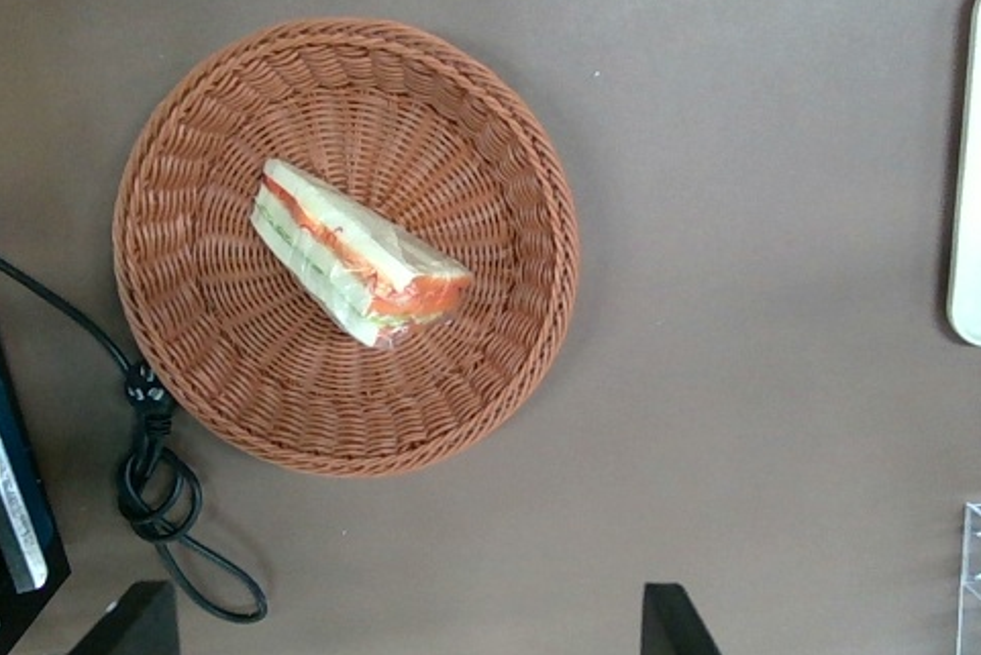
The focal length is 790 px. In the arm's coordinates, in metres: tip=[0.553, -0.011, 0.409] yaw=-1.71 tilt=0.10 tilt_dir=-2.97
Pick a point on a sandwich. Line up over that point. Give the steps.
Sandwich: at (353, 249)
Where the gripper would land: (433, 298)
Error right in the picture: about -0.044 m
Error up in the picture: about 0.028 m
Picture right, in the arm's axes = (cos(yaw), sin(yaw)) = (cos(-1.71), sin(-1.71)) = (-0.139, -0.990)
Picture up, in the arm's axes = (-sin(yaw), cos(yaw)) = (0.990, -0.139)
Move = error right * picture right + error up * picture up = -0.044 * (-0.139, -0.990) + 0.028 * (0.990, -0.139) = (0.034, 0.040) m
Target = tip + move = (0.553, -0.011) + (0.034, 0.040) = (0.587, 0.029) m
Distance to move = sqrt(0.034^2 + 0.040^2) = 0.052 m
Lined up to begin with (within 0.02 m)? 0.052 >= 0.02, so no
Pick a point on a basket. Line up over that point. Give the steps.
Basket: at (223, 394)
Where the gripper would land: (433, 298)
Error right in the picture: about -0.145 m
Error up in the picture: about -0.078 m
Picture right, in the arm's axes = (cos(yaw), sin(yaw)) = (cos(-1.71), sin(-1.71)) = (-0.139, -0.990)
Picture up, in the arm's axes = (-sin(yaw), cos(yaw)) = (0.990, -0.139)
Move = error right * picture right + error up * picture up = -0.145 * (-0.139, -0.990) + (-0.078) * (0.990, -0.139) = (-0.057, 0.154) m
Target = tip + move = (0.553, -0.011) + (-0.057, 0.154) = (0.496, 0.143) m
Distance to move = sqrt((-0.057)^2 + 0.154^2) = 0.164 m
Lined up to begin with (within 0.02 m)? 0.164 >= 0.02, so no
